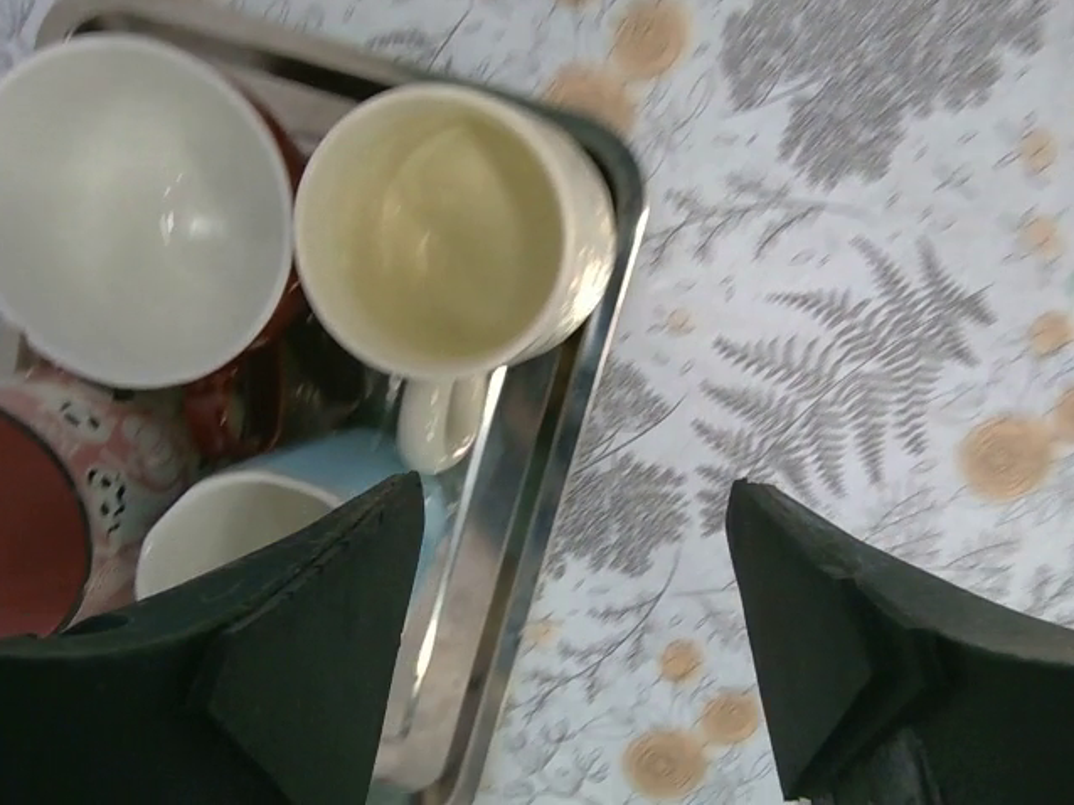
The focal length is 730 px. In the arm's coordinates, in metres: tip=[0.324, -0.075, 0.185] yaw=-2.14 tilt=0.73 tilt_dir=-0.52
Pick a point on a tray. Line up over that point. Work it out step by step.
Tray: at (307, 76)
Where the gripper would land: (597, 394)
Offset right in the image: about -0.123 m
Offset up in the image: about 0.133 m
Image right, in the arm's axes = (cos(yaw), sin(yaw)) = (cos(-2.14), sin(-2.14)) = (-0.539, -0.842)
Image up, in the arm's axes = (-sin(yaw), cos(yaw)) = (0.842, -0.539)
Move = offset right * image right + offset up * image up = -0.123 * (-0.539, -0.842) + 0.133 * (0.842, -0.539) = (0.178, 0.032) m
New position = tip + move = (0.324, -0.075) + (0.178, 0.032) = (0.502, -0.043) m
Distance to move = sqrt(0.178^2 + 0.032^2) = 0.181 m
Lined up already (within 0.02 m)? 0.181 >= 0.02, so no
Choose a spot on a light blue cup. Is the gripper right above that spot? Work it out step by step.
Light blue cup: at (268, 497)
Where the gripper would land: (597, 394)
Offset right in the image: about -0.099 m
Offset up in the image: about -0.020 m
Image right, in the arm's axes = (cos(yaw), sin(yaw)) = (cos(-2.14), sin(-2.14)) = (-0.539, -0.842)
Image up, in the arm's axes = (-sin(yaw), cos(yaw)) = (0.842, -0.539)
Move = offset right * image right + offset up * image up = -0.099 * (-0.539, -0.842) + (-0.020) * (0.842, -0.539) = (0.037, 0.094) m
New position = tip + move = (0.324, -0.075) + (0.037, 0.094) = (0.361, 0.019) m
Distance to move = sqrt(0.037^2 + 0.094^2) = 0.101 m
Lined up (within 0.02 m)? 0.101 >= 0.02, so no
